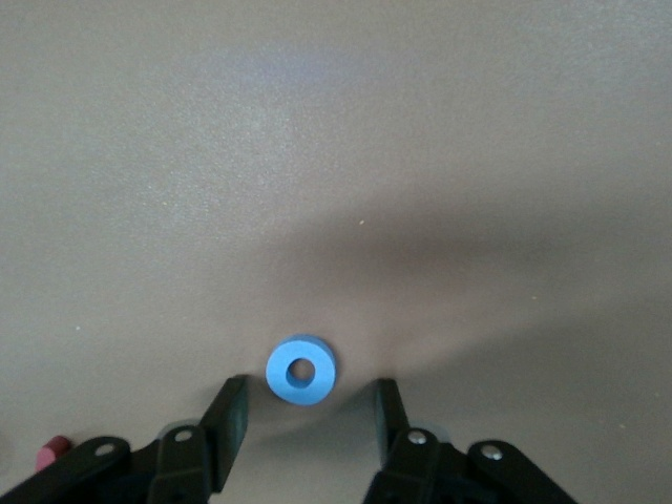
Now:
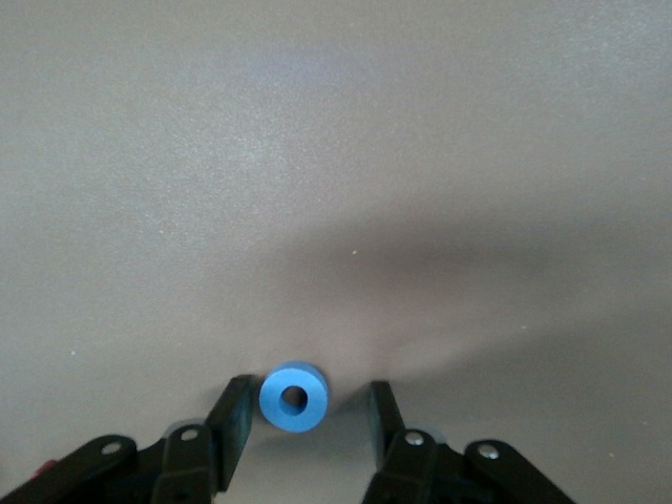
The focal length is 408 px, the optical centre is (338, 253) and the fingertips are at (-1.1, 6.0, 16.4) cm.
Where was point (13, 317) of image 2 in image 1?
[16, 292]
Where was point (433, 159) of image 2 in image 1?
[436, 151]
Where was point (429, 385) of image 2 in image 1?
[435, 378]
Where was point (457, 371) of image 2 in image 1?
[462, 363]
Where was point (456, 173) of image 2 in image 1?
[458, 167]
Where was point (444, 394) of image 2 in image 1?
[450, 387]
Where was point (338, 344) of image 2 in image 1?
[342, 337]
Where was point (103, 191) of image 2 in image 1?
[105, 163]
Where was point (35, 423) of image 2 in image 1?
[41, 399]
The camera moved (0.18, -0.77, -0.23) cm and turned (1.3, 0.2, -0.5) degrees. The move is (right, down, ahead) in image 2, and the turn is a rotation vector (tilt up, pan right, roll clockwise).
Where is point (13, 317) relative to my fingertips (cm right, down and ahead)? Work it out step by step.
Match in image 1: (16, 292)
Lens distortion: small
Without the rotation = (16, 292) rotated by (-1.3, -0.2, 0.5) degrees = (13, 299)
Disparity in y = 299 - 317 = -18 px
Pixels from centre = 299 - 253 = 46 px
Depth = (focal length * move down - pixels from centre * move ahead) / disparity = (408 * (-0.77) - 46 * (-0.23)) / (-18) = (-314.16 - (-10.58)) / (-18) = -303.58 / (-18) = 16.9 cm
Right of the camera ≈ -13.7 cm
Down from the camera ≈ 2.7 cm
Offset = (right, down, depth) - fingertips = (-13.7, 2.7, 16.9) - (-1.1, 6.0, 16.4) = (-12.6, -3.3, 0.5) cm
Between the fingers? no
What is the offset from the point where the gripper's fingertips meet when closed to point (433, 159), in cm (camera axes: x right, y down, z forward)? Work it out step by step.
Match in image 1: (436, 151)
Lens distortion: small
Without the rotation = (436, 151) rotated by (-1.3, -0.2, 0.5) degrees = (435, 162)
Disparity in y = 162 - 159 = 3 px, too small to triangulate
Estimated depth ≈ 14.4 cm
Right of the camera = (x - centre x) * depth / focal length = (433 - 338) * 14.4 / 408 = 3.4 cm
Down from the camera = (y - centre y) * depth / focal length = (159 - 253) * 14.4 / 408 = -3.3 cm
Offset = (right, down, depth) - fingertips = (3.4, -3.3, 14.4) - (-1.1, 6.0, 16.4) = (4.5, -9.3, -2.0) cm
Between the fingers? no
